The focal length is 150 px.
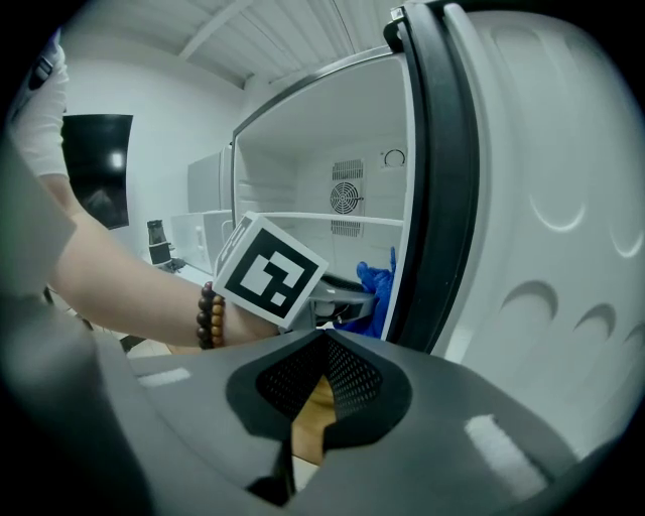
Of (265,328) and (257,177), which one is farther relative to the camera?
(257,177)

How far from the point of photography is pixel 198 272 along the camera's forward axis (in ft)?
1.889

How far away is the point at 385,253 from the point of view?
35.4cm

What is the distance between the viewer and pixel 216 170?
968mm

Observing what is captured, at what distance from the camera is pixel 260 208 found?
384 mm

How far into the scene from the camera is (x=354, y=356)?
0.077 m

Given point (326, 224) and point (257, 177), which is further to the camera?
point (326, 224)

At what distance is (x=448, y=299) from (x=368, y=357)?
0.060 metres

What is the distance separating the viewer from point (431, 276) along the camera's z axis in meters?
0.083

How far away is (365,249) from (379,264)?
0.053 metres

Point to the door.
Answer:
[564,252]

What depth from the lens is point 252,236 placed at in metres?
0.099

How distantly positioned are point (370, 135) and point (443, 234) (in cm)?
32.8

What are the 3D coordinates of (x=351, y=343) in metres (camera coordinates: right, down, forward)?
(0.016, 0.055, 0.086)

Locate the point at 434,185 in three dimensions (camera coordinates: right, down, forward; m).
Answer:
(0.064, -0.040, 0.074)

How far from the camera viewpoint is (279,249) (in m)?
0.107

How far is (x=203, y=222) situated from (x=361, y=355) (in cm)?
64.4

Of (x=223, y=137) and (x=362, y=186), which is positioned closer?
(x=362, y=186)
